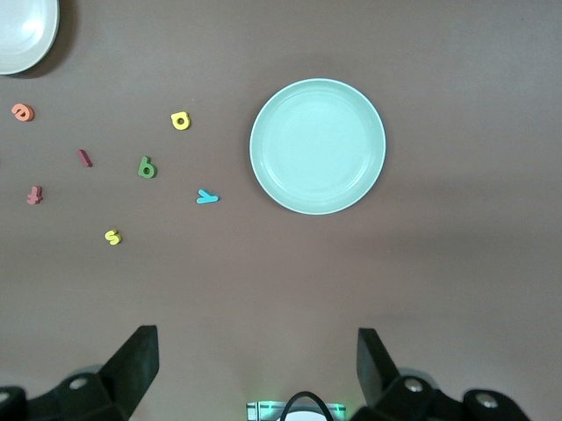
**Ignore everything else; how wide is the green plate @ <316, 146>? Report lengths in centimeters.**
19.9

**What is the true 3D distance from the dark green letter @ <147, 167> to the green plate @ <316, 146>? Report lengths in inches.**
10.5

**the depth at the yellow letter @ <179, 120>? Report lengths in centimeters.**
51.9

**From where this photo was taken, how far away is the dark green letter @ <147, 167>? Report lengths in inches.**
21.2

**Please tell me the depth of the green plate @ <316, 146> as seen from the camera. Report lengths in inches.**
20.4

